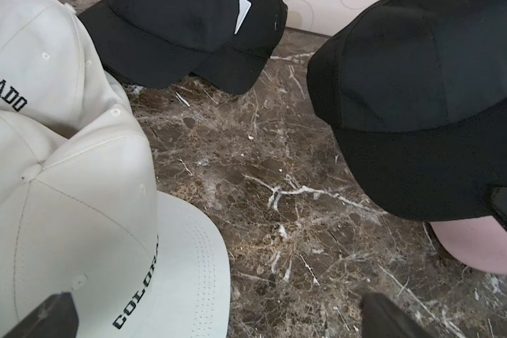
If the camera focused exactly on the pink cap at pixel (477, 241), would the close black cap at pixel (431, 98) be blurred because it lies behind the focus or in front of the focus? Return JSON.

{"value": "in front of the focus"}

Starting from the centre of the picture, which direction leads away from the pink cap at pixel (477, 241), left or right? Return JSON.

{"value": "left"}

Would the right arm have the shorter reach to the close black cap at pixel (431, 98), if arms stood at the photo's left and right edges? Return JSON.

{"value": "yes"}

